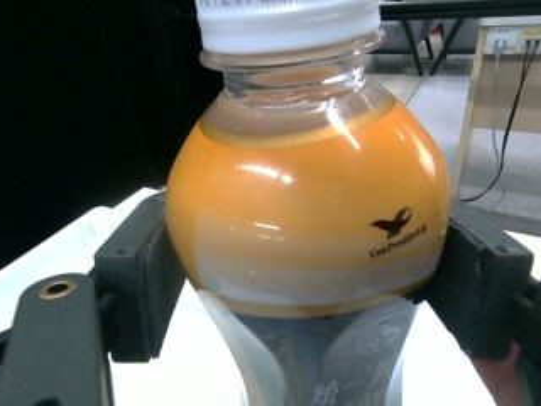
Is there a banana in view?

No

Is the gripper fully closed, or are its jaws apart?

Apart, around an object

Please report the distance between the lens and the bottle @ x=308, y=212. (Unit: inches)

2.5in.

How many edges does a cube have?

Twelve

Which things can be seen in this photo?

A bottle with an orange label and white cap, black gripper jaws, a white surface, and a wall outlet with cables in the background.

